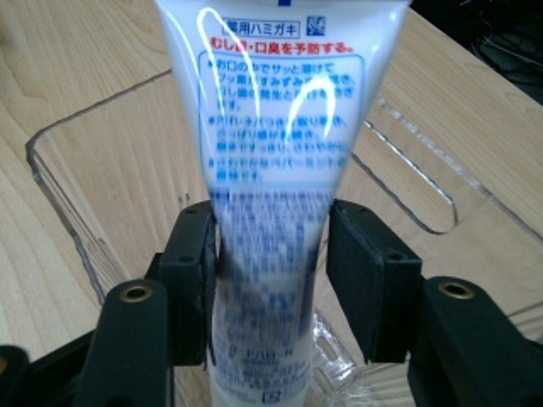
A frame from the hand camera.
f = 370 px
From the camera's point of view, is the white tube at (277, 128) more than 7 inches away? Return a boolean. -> False
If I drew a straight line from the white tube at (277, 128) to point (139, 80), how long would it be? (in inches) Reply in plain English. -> Just about 8.9 inches.
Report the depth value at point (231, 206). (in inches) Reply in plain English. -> Estimated at 3.4 inches.
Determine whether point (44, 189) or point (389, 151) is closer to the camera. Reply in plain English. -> Point (44, 189), it seems.
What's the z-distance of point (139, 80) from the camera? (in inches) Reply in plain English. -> Approximately 10.6 inches.
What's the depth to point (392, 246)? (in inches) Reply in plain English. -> That's 3.0 inches.
